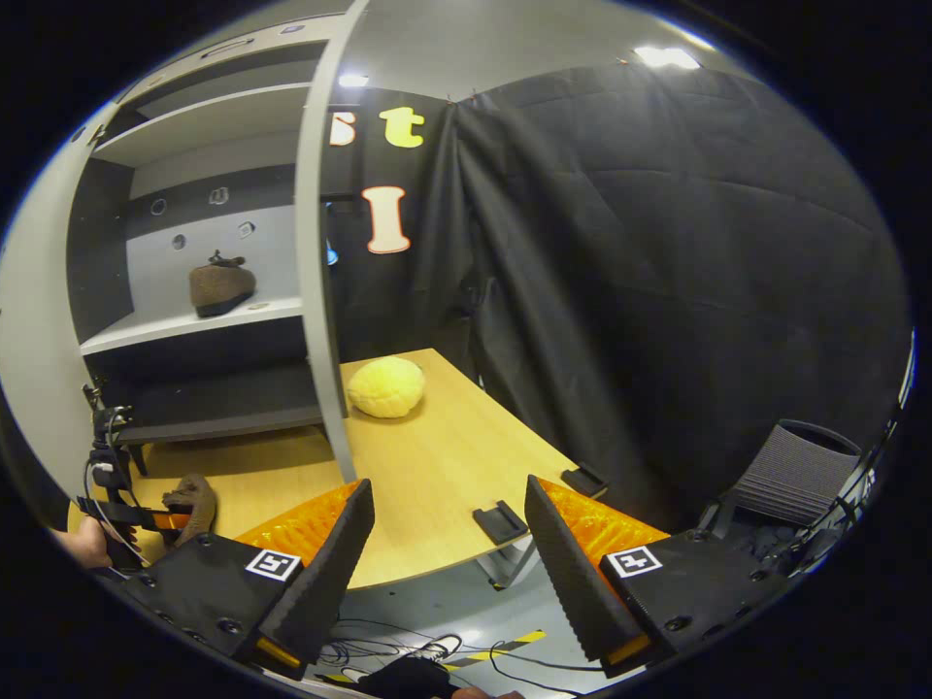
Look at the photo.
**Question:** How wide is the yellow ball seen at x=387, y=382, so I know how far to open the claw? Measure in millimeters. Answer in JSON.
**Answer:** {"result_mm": 169}

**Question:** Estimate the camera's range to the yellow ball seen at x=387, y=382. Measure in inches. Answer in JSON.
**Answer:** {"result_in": 27.0}

